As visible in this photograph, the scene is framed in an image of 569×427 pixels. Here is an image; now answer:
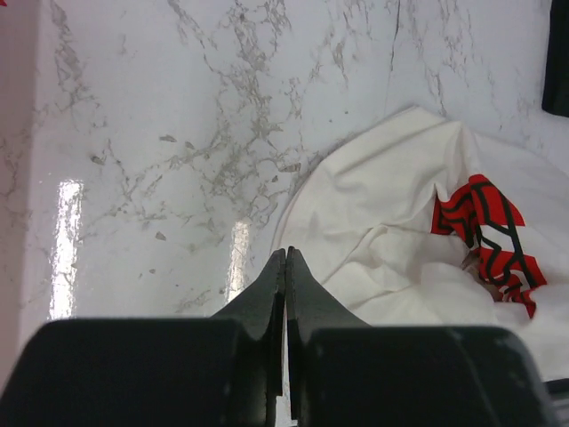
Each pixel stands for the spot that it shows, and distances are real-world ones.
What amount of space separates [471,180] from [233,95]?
306mm

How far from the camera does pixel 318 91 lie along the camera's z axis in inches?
14.85

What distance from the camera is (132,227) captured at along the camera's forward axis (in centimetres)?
31.8

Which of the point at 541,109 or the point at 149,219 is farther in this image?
the point at 541,109

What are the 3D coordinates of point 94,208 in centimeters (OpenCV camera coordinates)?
(-17.1, -0.6, 30.4)

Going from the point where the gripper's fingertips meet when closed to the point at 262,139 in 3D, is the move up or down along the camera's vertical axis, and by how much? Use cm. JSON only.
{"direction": "up", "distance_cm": 9.6}

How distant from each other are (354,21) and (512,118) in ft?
0.944

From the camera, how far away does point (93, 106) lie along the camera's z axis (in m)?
0.296

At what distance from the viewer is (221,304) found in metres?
0.359

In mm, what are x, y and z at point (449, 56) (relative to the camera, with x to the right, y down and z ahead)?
(206, -204, 444)

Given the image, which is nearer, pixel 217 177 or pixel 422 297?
pixel 217 177

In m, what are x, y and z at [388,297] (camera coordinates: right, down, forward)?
(0.125, 0.105, 0.443)

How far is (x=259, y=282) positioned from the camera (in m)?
0.106

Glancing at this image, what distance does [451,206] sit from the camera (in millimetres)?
433

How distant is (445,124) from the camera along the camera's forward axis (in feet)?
1.477

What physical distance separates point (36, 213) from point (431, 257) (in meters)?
0.443

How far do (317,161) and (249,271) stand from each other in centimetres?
14.1

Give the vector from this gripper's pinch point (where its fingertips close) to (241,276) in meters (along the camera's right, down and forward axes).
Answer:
(-0.049, 0.045, 0.214)

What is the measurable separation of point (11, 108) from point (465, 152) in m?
0.499

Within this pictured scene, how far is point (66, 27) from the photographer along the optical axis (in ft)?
0.929

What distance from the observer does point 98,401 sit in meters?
0.030

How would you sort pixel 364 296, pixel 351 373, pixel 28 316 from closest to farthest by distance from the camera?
pixel 351 373 → pixel 28 316 → pixel 364 296

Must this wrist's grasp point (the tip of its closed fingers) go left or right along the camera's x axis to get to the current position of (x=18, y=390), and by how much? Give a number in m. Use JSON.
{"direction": "left", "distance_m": 0.022}

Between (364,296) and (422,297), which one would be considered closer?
(364,296)

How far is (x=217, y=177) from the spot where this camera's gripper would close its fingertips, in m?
0.214

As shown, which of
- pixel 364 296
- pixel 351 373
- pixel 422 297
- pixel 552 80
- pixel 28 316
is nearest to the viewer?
pixel 351 373

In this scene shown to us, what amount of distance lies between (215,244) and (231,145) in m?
0.100
